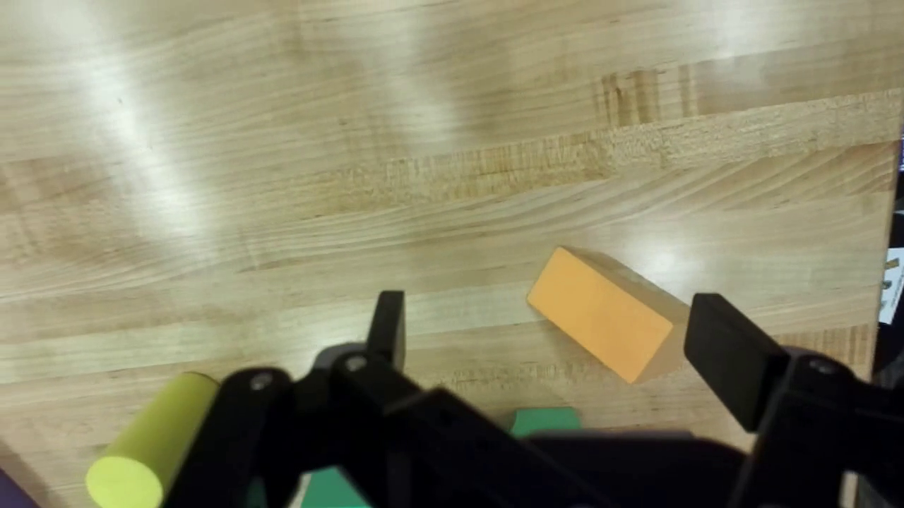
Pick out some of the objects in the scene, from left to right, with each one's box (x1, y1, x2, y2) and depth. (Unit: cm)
yellow cylinder: [85, 373, 218, 508]; 25.0 cm
orange rectangular block: [528, 247, 689, 383]; 25.4 cm

